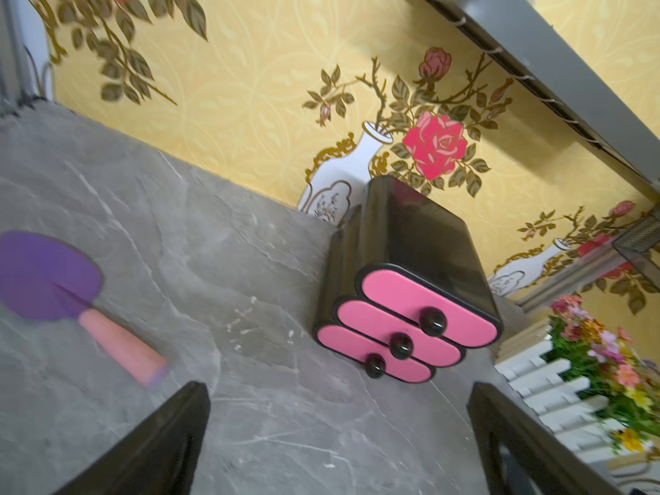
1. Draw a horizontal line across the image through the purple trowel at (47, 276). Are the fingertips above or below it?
below
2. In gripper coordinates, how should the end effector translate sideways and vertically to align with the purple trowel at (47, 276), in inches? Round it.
left 12 inches, down 3 inches
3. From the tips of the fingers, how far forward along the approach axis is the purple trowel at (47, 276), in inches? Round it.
7 inches
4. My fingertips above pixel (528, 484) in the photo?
yes
